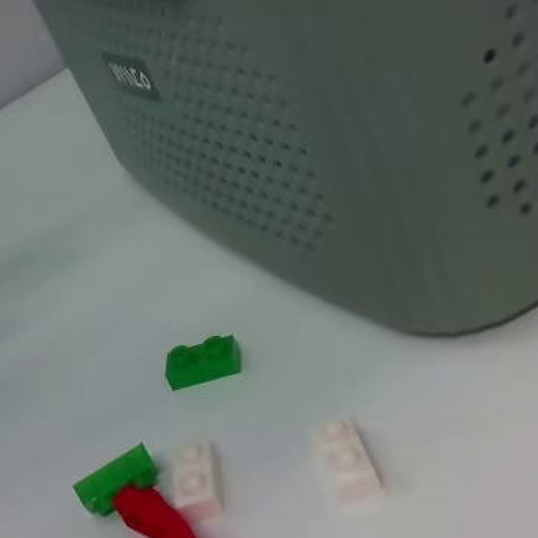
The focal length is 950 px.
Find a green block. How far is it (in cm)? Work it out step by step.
Location: (133, 467)
Edge pixels: (84, 504), (152, 460)
Size in the image = √((152 − 84)² + (504 − 460)²) = 81 px
Physical size ≈ 3.0 cm
Distance from the camera = focal length × physical size ÷ size in the image = 950 × 3.0 ÷ 81 = 35.2 cm
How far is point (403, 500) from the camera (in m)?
0.319
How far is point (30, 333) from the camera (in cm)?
50.9
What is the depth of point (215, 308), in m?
0.454
